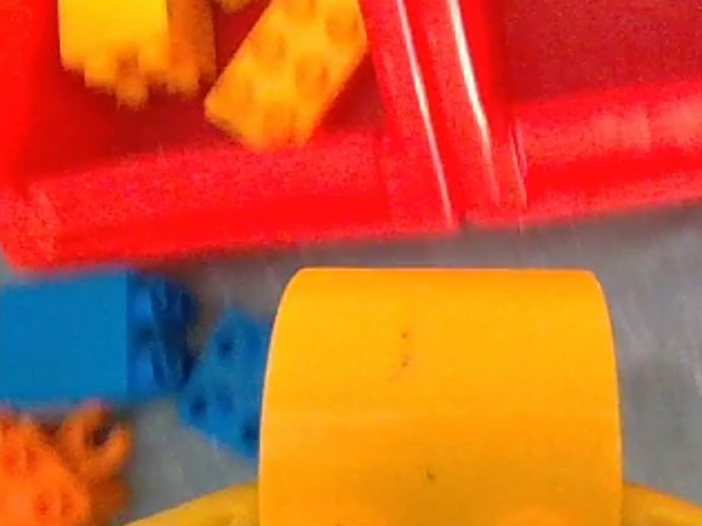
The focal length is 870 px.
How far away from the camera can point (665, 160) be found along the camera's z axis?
187mm

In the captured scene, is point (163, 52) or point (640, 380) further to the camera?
point (163, 52)

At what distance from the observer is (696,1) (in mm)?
222

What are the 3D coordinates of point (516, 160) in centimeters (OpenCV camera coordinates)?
(3.7, -2.3, 19.0)

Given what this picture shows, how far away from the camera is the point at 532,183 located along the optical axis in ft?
0.64

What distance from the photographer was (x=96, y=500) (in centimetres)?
24.0

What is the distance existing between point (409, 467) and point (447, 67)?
0.379ft

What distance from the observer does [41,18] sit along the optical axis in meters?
0.24

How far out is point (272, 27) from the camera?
24.7cm

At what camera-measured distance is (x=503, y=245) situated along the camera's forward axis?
23.1 centimetres

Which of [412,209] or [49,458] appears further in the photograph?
[49,458]

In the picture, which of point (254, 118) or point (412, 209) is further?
point (254, 118)

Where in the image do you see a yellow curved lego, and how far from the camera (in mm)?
(438,431), 78 mm

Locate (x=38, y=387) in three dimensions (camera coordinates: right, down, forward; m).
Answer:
(-0.078, 0.031, 0.230)

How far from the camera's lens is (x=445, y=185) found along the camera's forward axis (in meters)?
0.20

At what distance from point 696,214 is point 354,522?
0.551 feet

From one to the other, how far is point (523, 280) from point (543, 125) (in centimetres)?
10.6

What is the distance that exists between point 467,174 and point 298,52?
76 mm
